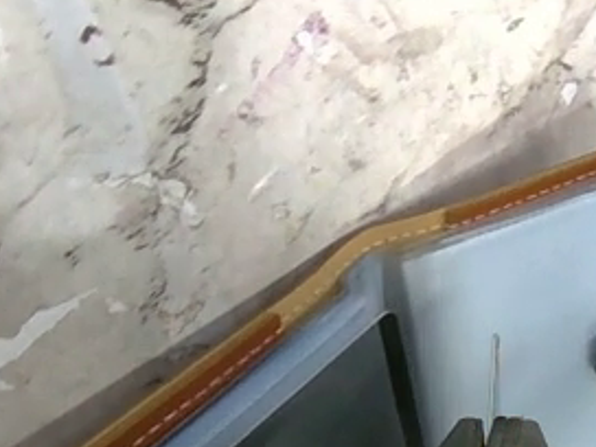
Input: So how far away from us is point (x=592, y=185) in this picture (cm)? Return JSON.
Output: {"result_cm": 19.0}
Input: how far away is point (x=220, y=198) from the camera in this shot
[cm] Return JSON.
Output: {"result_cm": 16.0}
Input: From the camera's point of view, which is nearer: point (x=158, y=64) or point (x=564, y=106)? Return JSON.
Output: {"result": "point (x=158, y=64)"}
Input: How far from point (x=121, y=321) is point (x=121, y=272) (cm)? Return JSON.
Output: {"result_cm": 0.8}
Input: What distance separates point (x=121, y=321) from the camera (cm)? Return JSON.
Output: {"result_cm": 15.4}
